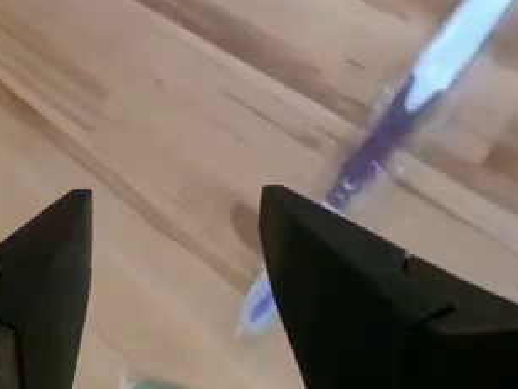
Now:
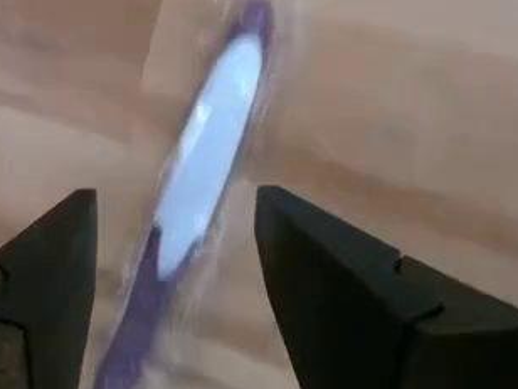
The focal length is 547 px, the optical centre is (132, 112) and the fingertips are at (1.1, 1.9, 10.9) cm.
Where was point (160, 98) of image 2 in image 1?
out of view
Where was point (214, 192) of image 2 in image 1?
[461, 62]
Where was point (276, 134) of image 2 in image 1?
out of view
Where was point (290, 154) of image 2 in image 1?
out of view
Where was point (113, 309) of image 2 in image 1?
[362, 129]
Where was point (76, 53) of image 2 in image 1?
out of view
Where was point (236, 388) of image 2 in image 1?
[440, 200]
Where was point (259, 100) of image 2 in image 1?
[517, 2]
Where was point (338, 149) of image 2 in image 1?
out of view
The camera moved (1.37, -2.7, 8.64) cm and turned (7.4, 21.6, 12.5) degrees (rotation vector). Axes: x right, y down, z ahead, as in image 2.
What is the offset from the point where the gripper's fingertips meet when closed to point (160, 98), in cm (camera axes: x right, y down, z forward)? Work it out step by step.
In image 1: out of view, so can't triangulate
Depth ≈ 14.0 cm
Right of the camera = (x - centre x) × depth / focal length = (160 - 132) × 14.0 / 547 = 0.7 cm
Down from the camera = (y - centre y) × depth / focal length = (98 - 112) × 14.0 / 547 = -0.4 cm
From the fingertips = (right, down, depth) - fingertips = (0.7, -0.4, 14.0) - (1.1, 1.9, 10.9) = (-0.4, -2.3, 3.1) cm
Between the fingers? no
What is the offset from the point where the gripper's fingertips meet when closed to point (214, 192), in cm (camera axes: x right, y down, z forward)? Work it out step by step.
In image 1: (461, 62)
Lens distortion: small
Corrected for the turn = (461, 62) rotated by (-7.4, -21.6, -12.5) degrees = (214, 95)
Shift in y = 95 - 192 = -97 px
Pixels from centre = 95 - 112 = -17 px
Depth = (focal length × move down - pixels from centre × move ahead) / shift = (547 × (-2.7) - (-17) × 8.64) / (-97) = (-1476.9 - (-146.88)) / (-97) = -1330.02 / (-97) = 13.7 cm
Right of the camera = (x - centre x) × depth / focal length = (214 - 132) × 13.7 / 547 = 2.1 cm
Down from the camera = (y - centre y) × depth / focal length = (192 - 112) × 13.7 / 547 = 2.0 cm
From the fingertips = (right, down, depth) - fingertips = (2.1, 2.0, 13.7) - (1.1, 1.9, 10.9) = (1.0, 0.1, 2.8) cm
Between the fingers? no
